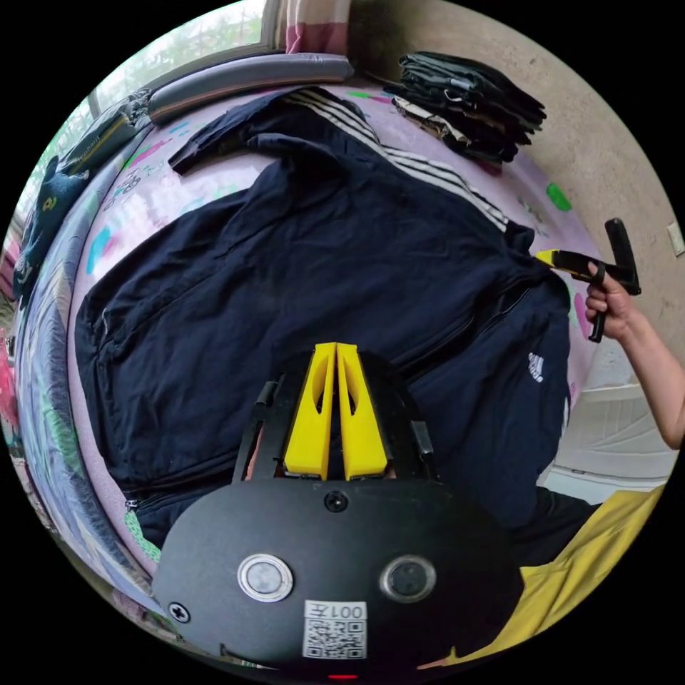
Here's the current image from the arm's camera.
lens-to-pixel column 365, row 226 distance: 22.1 centimeters
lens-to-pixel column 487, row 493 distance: 16.5 centimeters
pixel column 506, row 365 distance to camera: 20.3 centimeters
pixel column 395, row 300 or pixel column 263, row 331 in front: pixel column 263, row 331
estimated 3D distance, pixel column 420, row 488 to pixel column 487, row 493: 22.8 centimeters
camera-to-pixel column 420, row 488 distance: 4.8 centimeters
